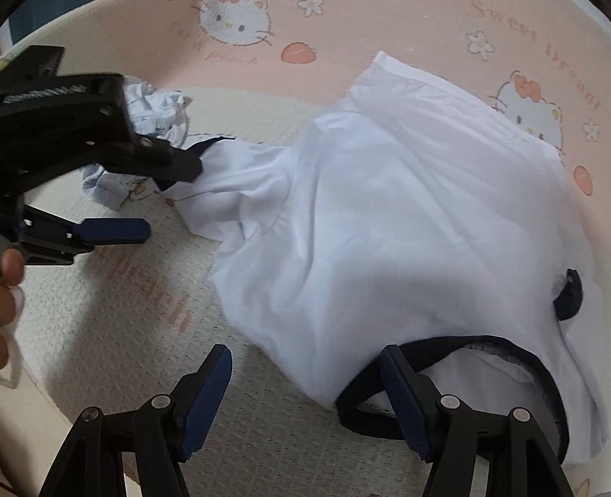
Please verify whether the lens is less than 30 cm from point (343, 176).
Answer:
Yes.
Which of point (353, 156) or point (447, 338) is the shorter distance from the camera?
Answer:
Point (447, 338).
How far is point (343, 176) to point (141, 363)?
Answer:
About 18.6 cm.
Depth-wise, which is further back, point (145, 337) or point (288, 196)?
Answer:
Point (288, 196).
depth of point (242, 318)
Answer:
About 13.8 cm.
how far away is point (141, 363) from the camera in this shot
Answer:
About 12.3 cm.
